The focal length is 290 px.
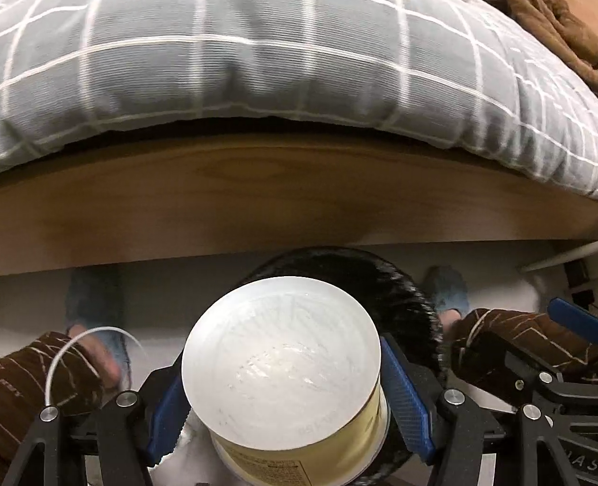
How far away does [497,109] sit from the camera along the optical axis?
135 millimetres

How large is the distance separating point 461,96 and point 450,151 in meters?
0.081

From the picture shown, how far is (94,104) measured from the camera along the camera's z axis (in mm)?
90

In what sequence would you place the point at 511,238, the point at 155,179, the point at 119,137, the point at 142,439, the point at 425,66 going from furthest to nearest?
the point at 511,238
the point at 155,179
the point at 119,137
the point at 425,66
the point at 142,439

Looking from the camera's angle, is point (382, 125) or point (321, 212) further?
point (321, 212)

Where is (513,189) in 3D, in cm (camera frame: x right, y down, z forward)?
(23.1, -6.4, 24.9)

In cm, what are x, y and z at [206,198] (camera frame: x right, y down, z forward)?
(-6.9, -3.4, 20.9)

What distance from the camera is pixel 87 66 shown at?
3.13 inches

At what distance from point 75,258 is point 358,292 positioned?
1.142ft

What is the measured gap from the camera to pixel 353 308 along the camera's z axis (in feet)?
0.322

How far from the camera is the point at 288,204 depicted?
0.775 feet

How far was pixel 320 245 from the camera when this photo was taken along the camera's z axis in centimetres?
33.1

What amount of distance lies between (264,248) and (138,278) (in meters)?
0.337

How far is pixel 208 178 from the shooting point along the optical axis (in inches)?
7.38

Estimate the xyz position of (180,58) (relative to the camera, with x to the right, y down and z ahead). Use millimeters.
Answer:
(-47, -76, 94)

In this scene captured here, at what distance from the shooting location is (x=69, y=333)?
0.394 metres

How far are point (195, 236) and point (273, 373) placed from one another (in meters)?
0.211

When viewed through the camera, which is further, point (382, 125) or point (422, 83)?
point (382, 125)

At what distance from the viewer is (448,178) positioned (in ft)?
0.738

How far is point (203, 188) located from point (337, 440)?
17.7 centimetres

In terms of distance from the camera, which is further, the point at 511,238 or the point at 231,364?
the point at 511,238

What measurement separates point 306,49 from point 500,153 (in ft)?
0.502

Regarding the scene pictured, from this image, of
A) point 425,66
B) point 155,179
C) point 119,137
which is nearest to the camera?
point 425,66
